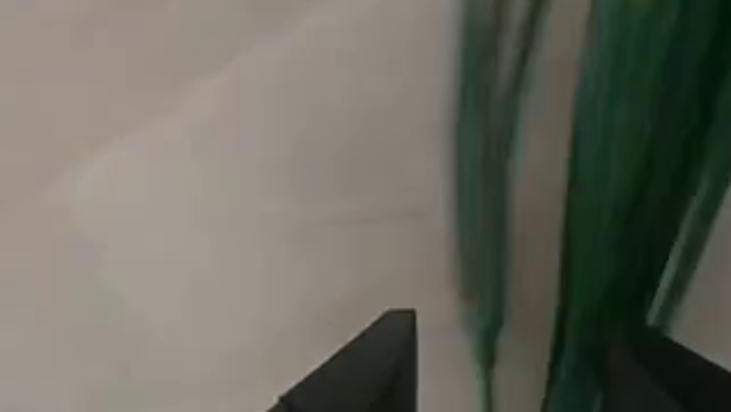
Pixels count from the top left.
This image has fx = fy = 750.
Find the depth of pixel 237,397. Report lengths in cm.
Roughly 14.3 cm.
Report the depth value at pixel 339,173. Report lengths in cm.
Roughly 13.1 cm.
How far away does pixel 102,176 sit from the point where this was shot in cm?
Roughly 14.3 cm.
Need the closer of pixel 10,125 and pixel 624,67 to the camera.
Pixel 624,67.
I want to know how far pixel 398,281 is from the camera. Report lengths in cm.
Roughly 13.2 cm.
dist pixel 339,173 to pixel 102,176 in cm?
Roughly 4.6 cm.
Need depth of pixel 513,8 from the camera. Report lengths in cm.
Roughly 11.9 cm.
Pixel 237,397 and pixel 398,281: distance in cm?
Roughly 3.9 cm.
